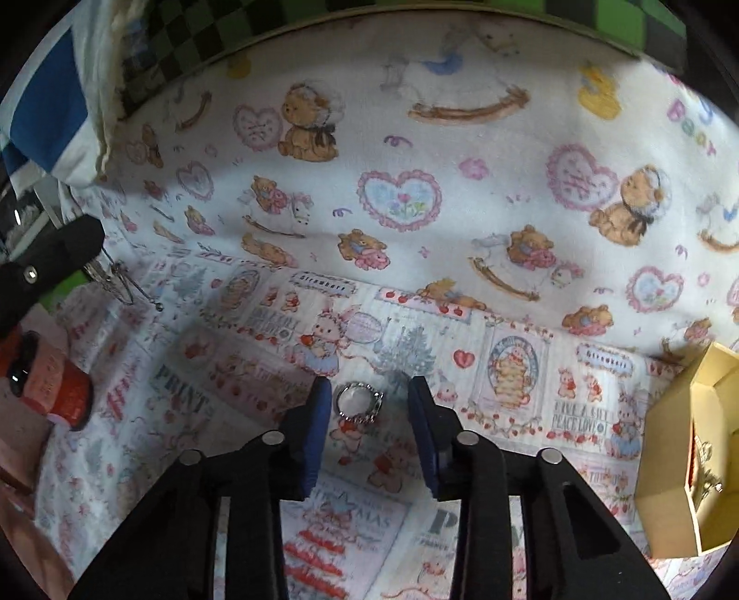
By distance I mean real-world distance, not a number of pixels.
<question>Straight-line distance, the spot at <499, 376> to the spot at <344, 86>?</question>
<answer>13.9 centimetres</answer>
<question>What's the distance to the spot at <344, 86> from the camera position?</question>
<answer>7.5 centimetres</answer>
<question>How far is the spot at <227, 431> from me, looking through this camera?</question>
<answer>11.8 centimetres</answer>
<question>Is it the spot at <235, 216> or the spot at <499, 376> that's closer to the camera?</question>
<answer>the spot at <499, 376></answer>
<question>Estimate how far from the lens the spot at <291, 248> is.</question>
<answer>16.5 centimetres</answer>
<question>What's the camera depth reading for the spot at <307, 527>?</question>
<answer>9.1 centimetres</answer>
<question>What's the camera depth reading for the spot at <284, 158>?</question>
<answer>11.0 centimetres</answer>
